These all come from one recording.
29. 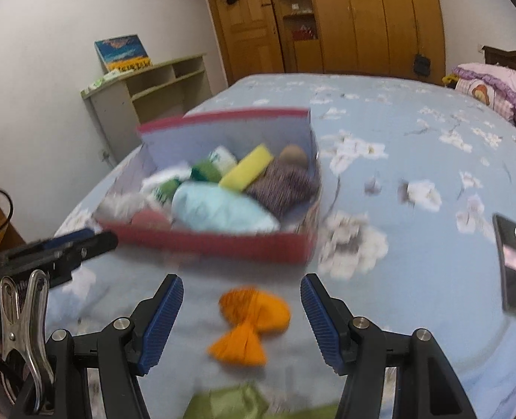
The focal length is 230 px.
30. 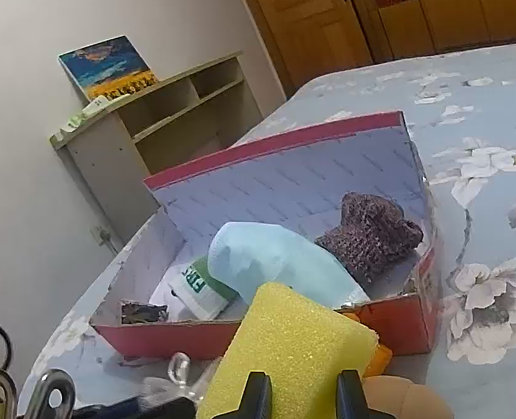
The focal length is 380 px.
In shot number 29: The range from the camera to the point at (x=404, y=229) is twenty-one centimetres.
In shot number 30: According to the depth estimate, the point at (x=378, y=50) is two hundred ninety-five centimetres from the camera.
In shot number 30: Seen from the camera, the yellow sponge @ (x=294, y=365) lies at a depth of twelve centimetres.
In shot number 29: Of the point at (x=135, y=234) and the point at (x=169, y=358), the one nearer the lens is the point at (x=169, y=358).
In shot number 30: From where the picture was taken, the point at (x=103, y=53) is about one hundred seventy-six centimetres away.
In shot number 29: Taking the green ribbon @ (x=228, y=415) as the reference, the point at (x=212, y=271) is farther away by eleven centimetres.
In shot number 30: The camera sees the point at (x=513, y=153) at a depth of thirty-three centimetres.
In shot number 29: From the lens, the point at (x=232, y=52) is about two hundred eighty-two centimetres away.
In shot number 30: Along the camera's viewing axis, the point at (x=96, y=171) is one hundred fifty-two centimetres out.
